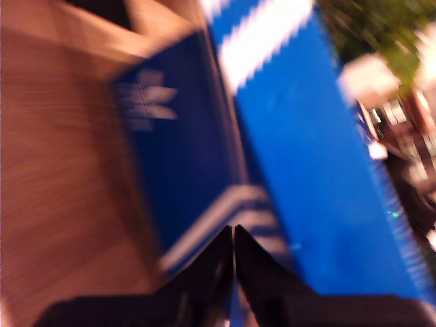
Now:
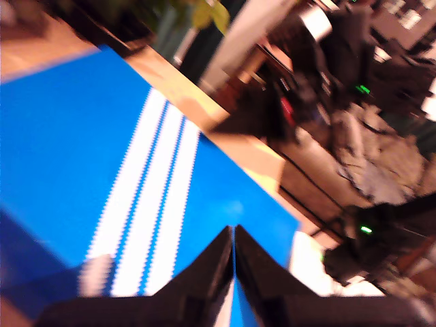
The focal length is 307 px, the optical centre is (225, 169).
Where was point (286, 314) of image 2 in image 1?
on the gripper
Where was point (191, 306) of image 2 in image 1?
on the gripper
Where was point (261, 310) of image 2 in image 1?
on the gripper
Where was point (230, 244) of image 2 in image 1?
on the gripper
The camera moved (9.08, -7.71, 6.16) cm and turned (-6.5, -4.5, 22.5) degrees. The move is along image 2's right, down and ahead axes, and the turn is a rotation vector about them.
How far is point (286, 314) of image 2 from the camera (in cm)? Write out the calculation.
Match in image 1: it moves with the camera, so can't triangulate
Depth ≈ 5.3 cm
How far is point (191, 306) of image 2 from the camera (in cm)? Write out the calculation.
Match in image 1: it moves with the camera, so can't triangulate
Depth ≈ 6.1 cm
